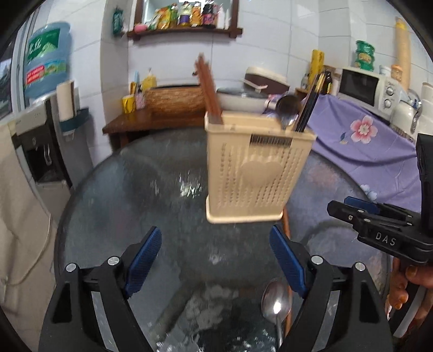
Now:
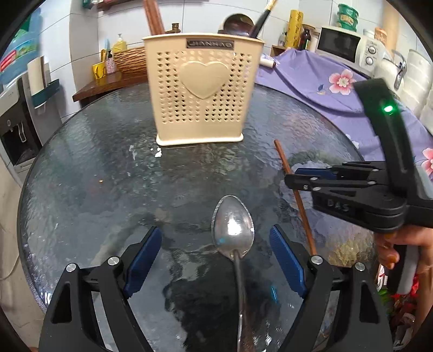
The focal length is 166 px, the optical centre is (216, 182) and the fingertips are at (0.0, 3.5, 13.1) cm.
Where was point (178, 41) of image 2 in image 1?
[242, 138]
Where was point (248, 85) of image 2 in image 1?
[296, 174]
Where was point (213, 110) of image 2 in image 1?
[263, 195]
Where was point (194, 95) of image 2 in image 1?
[250, 184]
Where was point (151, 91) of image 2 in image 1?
[210, 176]
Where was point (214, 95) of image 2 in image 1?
[266, 184]
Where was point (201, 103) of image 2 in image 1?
[254, 190]
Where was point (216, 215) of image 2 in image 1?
[267, 291]
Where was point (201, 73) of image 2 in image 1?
[260, 168]
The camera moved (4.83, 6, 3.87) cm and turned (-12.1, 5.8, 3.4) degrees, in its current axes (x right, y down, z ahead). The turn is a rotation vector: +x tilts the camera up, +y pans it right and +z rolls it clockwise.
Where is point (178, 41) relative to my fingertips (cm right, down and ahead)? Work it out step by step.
In image 1: (242, 138)
Lens distortion: too large to triangulate
Estimated depth: about 12.5 cm
Right of the camera: about -4.0 cm
Down from the camera: about -14.9 cm
Offset = (right, down, depth) - fingertips = (-4.0, -14.9, 12.5) - (0.0, 3.5, 13.1) = (-4.0, -18.4, -0.6) cm
Between the fingers? no
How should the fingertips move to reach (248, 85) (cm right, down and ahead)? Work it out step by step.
In image 1: (296, 174)
Lens distortion: too large to triangulate
Estimated depth: about 18.2 cm
Right of the camera: about 4.0 cm
Down from the camera: about -12.3 cm
Offset = (right, down, depth) - fingertips = (4.0, -12.3, 18.2) - (0.0, 3.5, 13.1) = (4.0, -15.8, 5.1) cm
Between the fingers? no
